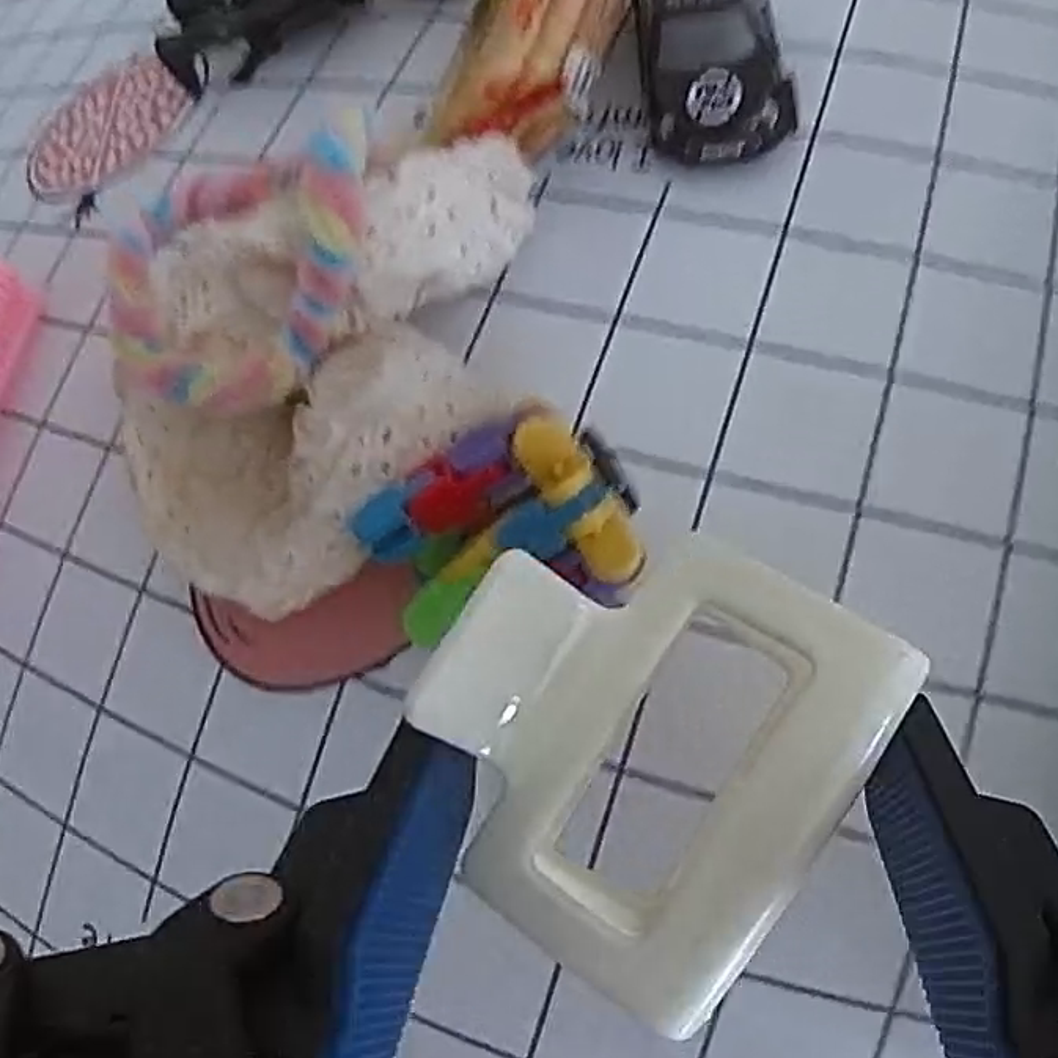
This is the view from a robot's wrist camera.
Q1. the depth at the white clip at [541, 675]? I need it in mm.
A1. 109 mm

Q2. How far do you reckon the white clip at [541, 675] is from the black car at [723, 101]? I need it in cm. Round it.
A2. 14 cm

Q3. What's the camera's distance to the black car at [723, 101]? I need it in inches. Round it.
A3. 8 in

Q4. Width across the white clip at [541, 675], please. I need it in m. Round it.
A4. 0.05 m

